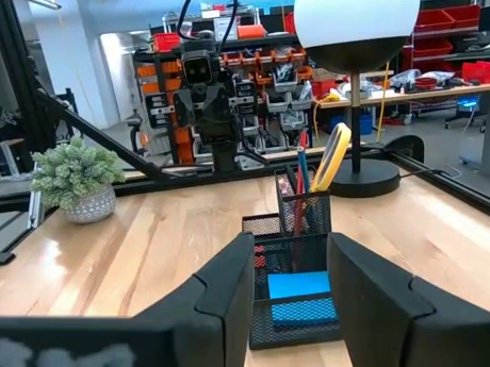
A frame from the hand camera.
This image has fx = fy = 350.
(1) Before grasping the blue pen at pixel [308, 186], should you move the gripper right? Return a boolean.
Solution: True
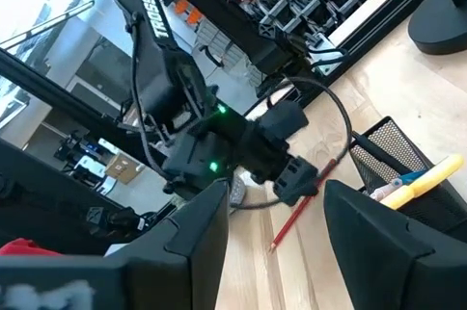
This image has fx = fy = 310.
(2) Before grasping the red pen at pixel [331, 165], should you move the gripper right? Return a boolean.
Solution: True
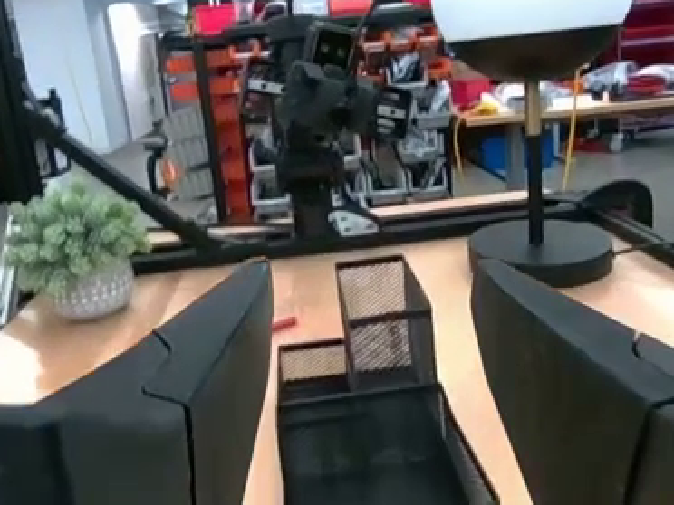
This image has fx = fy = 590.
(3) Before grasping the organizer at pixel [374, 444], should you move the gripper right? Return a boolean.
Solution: True
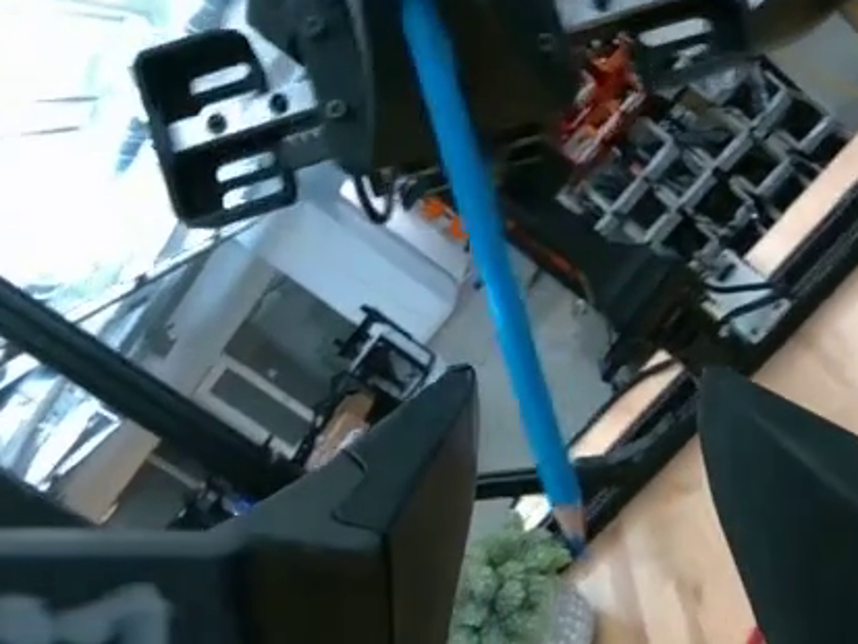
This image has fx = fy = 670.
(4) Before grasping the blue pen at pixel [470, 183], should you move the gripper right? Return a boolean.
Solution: False
